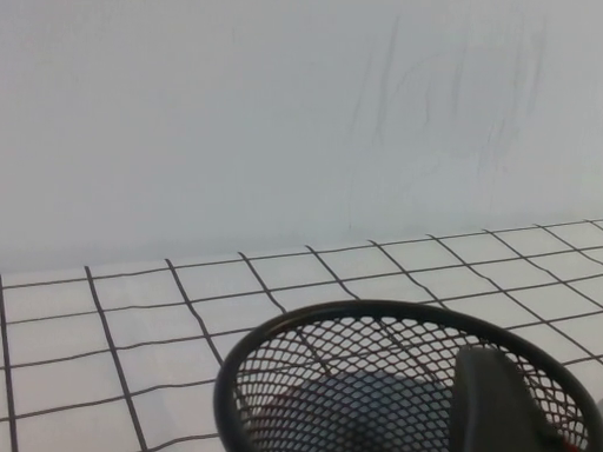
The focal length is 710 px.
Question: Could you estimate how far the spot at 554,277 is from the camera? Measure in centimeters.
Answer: Its depth is about 47.6 cm.

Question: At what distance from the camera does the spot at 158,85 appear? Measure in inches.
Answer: It's about 16.6 in away.

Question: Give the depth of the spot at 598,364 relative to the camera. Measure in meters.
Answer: Somewhere near 0.377 m.

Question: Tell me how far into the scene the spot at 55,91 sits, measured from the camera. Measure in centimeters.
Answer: Roughly 40.3 cm from the viewpoint.

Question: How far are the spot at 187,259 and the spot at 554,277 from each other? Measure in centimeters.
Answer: Roughly 24.4 cm in a straight line.

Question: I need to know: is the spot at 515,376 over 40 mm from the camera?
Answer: Yep

